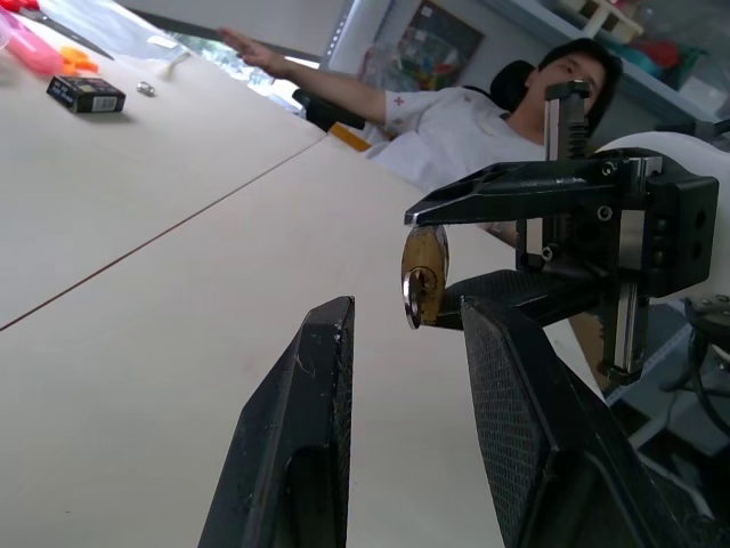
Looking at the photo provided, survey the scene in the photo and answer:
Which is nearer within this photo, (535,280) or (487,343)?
(487,343)

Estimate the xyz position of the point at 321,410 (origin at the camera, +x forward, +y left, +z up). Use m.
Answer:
(0.063, 0.006, -0.019)

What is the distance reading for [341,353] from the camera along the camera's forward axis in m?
0.075

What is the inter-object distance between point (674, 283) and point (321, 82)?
87.7cm

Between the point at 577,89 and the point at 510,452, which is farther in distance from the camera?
the point at 577,89

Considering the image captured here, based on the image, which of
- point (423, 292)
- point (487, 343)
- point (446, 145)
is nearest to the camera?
point (487, 343)

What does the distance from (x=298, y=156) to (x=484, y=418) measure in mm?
473

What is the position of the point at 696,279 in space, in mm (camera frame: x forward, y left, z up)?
(140, -104, -1)

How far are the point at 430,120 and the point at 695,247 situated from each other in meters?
0.814

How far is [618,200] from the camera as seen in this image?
14.0cm

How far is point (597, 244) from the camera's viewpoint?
147 millimetres

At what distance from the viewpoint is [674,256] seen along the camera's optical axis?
0.133 metres

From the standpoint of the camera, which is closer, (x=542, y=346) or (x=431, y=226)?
(x=542, y=346)

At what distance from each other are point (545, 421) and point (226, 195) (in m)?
0.335

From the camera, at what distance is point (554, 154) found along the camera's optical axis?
17.3 centimetres

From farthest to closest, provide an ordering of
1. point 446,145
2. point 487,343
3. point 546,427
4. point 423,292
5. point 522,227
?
point 446,145, point 522,227, point 423,292, point 487,343, point 546,427

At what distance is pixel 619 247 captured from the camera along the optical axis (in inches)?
5.55

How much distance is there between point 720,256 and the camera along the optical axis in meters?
0.146

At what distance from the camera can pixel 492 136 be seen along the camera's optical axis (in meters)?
0.878

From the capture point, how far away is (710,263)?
0.144m

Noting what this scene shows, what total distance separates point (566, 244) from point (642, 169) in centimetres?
3.3

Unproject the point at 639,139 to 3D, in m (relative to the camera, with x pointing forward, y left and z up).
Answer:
(0.165, -0.102, 0.051)

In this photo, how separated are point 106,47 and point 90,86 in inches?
6.43
